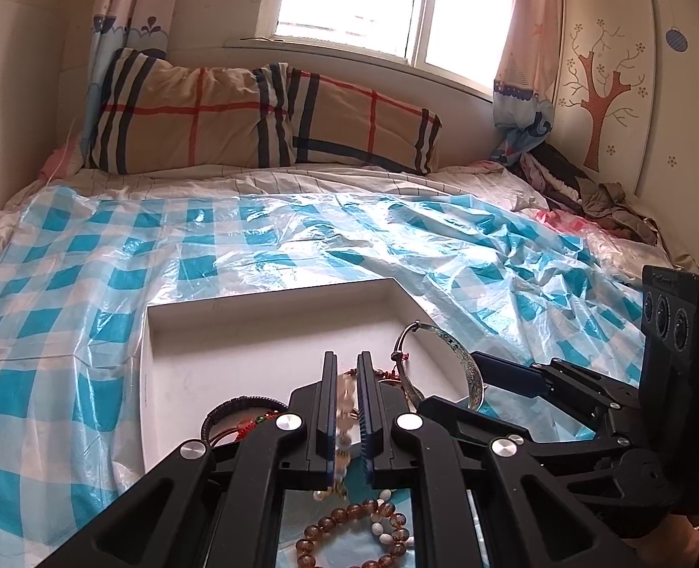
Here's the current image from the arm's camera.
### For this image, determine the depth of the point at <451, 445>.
Approximately 2.7 in.

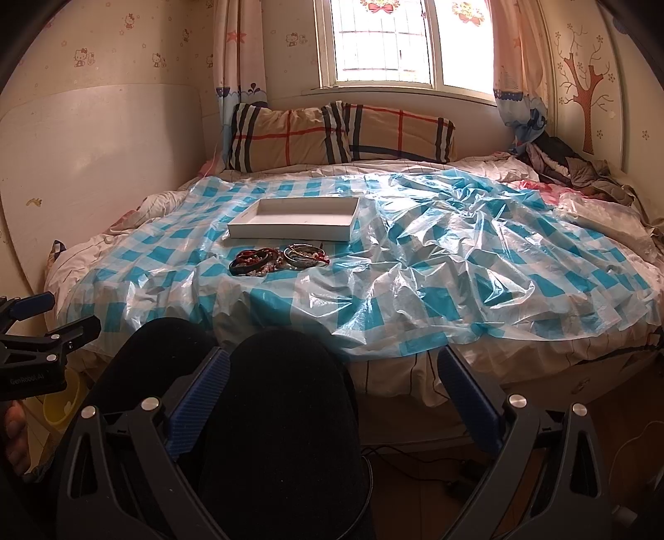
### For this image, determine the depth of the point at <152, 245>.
Approximately 21.1 in.

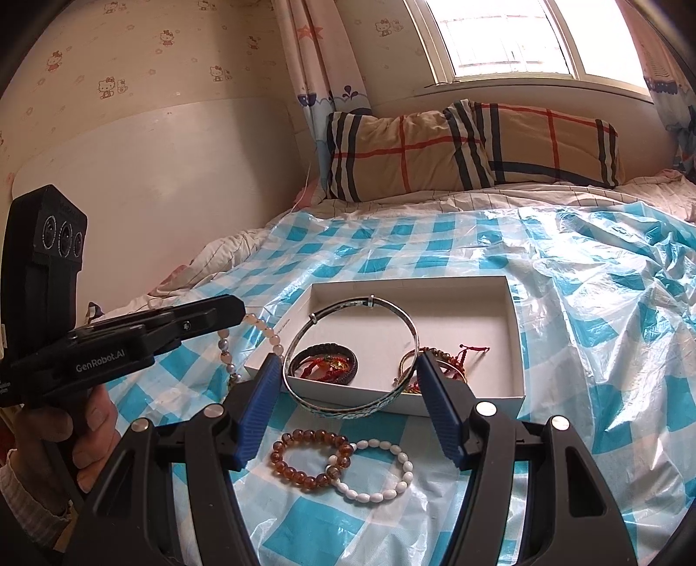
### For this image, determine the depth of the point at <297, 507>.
Approximately 6.0 in.

